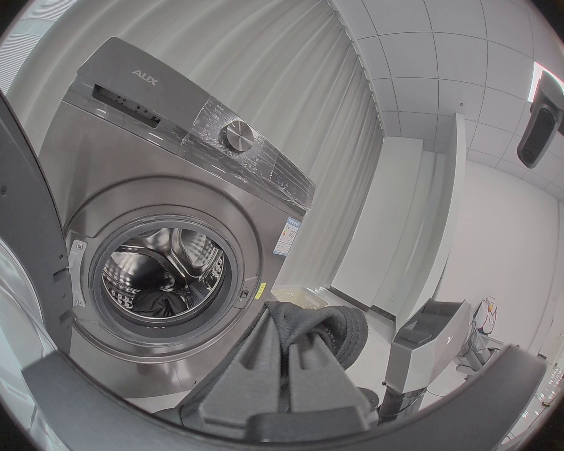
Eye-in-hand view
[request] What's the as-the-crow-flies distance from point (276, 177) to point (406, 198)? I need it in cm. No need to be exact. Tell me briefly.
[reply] 263 centimetres or so.
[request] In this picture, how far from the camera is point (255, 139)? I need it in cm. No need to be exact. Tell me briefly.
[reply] The camera is 31 centimetres from point (255, 139).
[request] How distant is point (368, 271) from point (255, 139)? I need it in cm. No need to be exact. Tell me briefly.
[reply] ~249 centimetres
